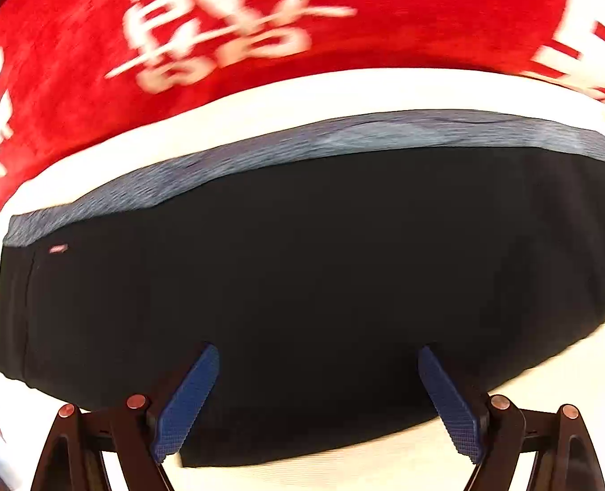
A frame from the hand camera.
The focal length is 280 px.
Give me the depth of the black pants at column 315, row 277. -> 17.4 centimeters
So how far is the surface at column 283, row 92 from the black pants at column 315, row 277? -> 14.3 centimeters
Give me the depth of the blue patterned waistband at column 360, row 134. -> 18.5 centimeters
